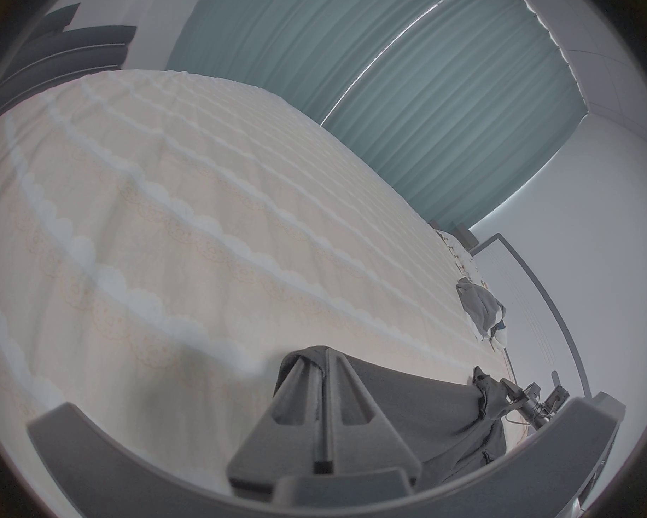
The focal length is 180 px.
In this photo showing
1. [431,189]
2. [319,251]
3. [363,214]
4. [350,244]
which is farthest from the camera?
[431,189]

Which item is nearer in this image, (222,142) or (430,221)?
(222,142)

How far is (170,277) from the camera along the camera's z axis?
0.094 meters

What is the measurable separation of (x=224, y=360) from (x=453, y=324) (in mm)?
505

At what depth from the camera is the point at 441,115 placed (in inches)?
40.93

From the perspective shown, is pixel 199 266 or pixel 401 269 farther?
pixel 401 269

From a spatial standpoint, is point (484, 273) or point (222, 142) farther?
point (484, 273)

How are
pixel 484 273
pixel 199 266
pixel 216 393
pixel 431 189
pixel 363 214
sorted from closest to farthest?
pixel 216 393 < pixel 199 266 < pixel 363 214 < pixel 484 273 < pixel 431 189

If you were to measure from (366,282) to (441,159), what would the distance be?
164.5cm

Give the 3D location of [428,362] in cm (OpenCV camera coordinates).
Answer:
(15.4, 15.1, 22.3)

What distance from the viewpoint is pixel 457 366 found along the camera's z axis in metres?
0.284

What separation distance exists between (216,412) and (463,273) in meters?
1.352

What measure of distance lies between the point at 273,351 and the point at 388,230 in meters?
0.393

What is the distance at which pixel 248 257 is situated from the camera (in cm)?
14.2

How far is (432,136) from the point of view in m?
1.165

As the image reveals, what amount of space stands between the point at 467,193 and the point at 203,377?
80.59 inches

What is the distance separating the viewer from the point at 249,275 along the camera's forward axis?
13.4 centimetres

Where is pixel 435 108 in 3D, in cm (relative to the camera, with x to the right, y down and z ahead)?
(85.7, -115.1, 101.3)

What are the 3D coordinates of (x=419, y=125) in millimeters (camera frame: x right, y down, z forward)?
(754, -1042, 1134)

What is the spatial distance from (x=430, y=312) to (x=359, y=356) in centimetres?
24.8

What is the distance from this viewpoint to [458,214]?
5.113 feet

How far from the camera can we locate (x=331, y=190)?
1.123 ft

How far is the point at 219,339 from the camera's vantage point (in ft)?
0.311
